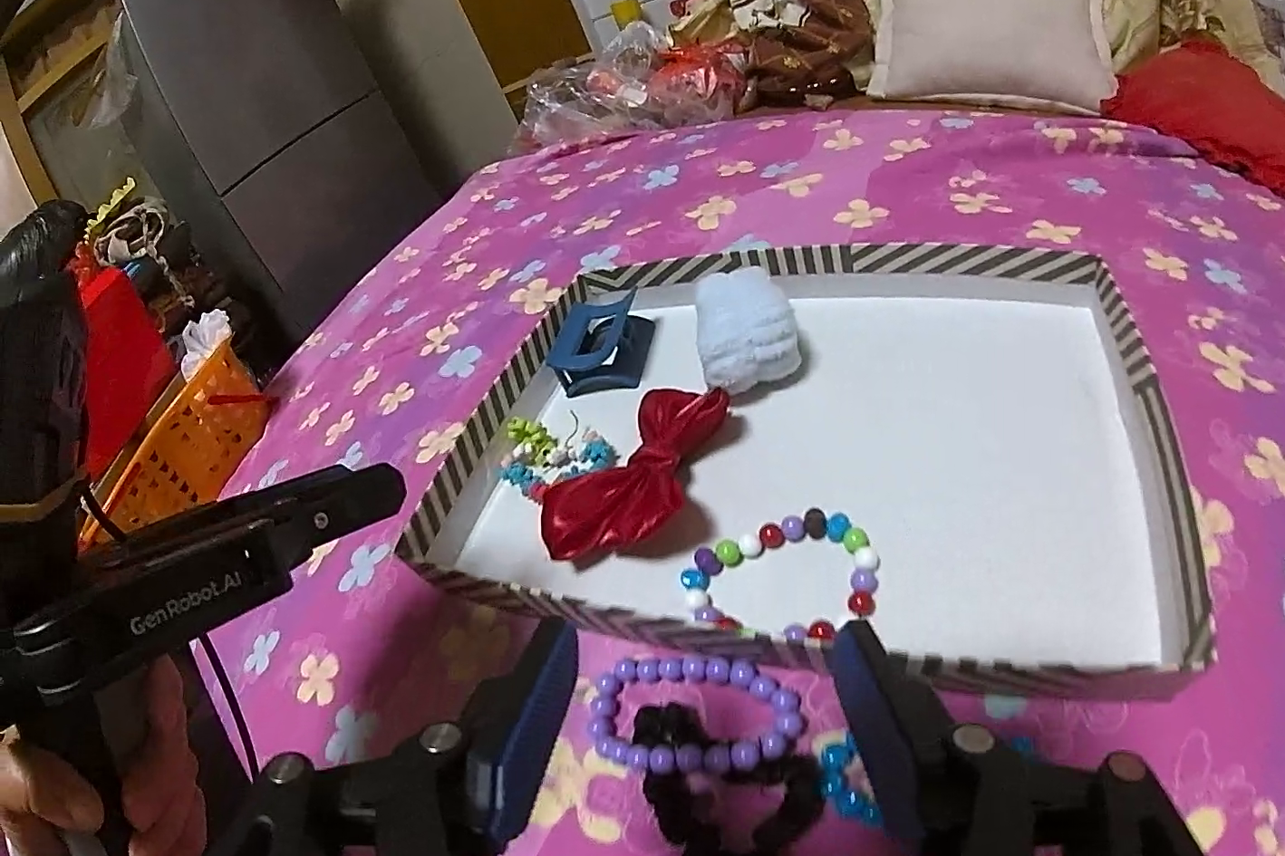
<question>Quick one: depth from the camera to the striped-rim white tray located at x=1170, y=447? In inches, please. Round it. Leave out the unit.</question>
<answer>6</answer>
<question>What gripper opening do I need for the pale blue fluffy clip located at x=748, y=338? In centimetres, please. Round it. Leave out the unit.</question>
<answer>5</answer>
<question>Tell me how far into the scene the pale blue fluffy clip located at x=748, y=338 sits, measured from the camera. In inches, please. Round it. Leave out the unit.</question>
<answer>10</answer>
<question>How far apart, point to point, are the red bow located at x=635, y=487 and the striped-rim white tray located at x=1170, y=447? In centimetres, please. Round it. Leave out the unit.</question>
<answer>22</answer>
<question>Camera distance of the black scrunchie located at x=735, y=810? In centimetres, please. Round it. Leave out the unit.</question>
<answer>16</answer>
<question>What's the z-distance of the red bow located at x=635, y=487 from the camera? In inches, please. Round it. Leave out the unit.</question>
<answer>9</answer>
